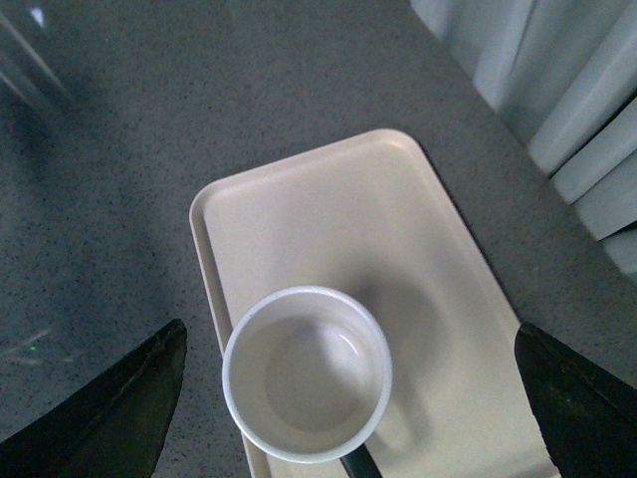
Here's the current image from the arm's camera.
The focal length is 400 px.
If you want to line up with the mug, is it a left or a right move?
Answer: Left
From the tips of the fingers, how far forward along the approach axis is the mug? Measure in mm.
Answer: 132 mm
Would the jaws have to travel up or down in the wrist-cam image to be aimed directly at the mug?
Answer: Down
